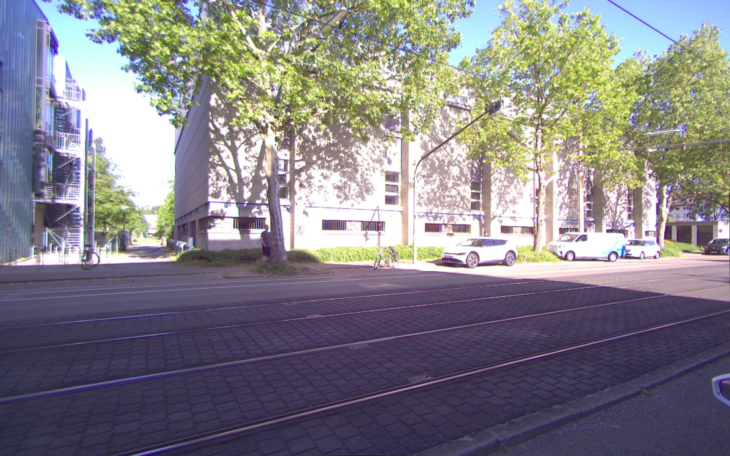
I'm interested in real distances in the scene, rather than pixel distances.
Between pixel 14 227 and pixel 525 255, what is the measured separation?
27664 millimetres

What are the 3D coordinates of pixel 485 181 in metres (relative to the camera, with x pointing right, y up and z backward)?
(8.75, 3.51, -27.88)

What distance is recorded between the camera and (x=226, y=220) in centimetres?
1905

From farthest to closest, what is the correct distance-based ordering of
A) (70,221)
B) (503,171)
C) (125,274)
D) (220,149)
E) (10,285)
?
(70,221) > (503,171) > (220,149) > (125,274) > (10,285)

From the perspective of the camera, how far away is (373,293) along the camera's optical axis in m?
8.42

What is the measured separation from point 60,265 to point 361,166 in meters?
15.3

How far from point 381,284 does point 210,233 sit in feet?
37.5

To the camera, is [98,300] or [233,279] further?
[233,279]

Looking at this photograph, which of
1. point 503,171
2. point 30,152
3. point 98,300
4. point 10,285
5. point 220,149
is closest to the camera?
point 98,300

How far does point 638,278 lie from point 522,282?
13.7 feet

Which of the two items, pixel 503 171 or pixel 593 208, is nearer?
pixel 503 171

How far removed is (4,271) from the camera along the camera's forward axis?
13038mm

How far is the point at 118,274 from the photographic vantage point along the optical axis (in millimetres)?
13147

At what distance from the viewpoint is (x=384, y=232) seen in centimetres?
2375

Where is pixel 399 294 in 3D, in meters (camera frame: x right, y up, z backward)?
(0.70, -1.34, -8.23)

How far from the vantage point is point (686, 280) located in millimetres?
11357

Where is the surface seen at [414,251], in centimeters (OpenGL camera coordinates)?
(288, -122, -2286)

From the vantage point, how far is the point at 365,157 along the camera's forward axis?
23035 millimetres

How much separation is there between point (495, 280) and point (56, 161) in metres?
33.8

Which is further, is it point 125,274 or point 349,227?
point 349,227

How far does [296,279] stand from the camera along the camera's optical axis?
490 inches

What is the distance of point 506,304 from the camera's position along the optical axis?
7.15m

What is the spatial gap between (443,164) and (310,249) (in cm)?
1200
